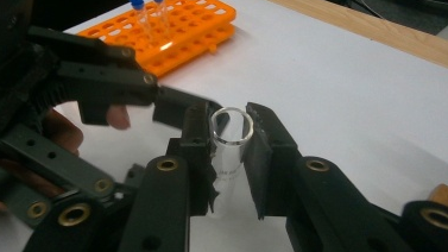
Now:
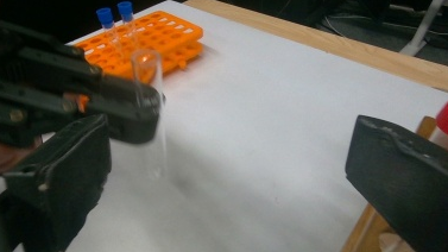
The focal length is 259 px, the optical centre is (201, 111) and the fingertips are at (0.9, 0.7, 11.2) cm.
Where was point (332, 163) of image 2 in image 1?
[375, 167]
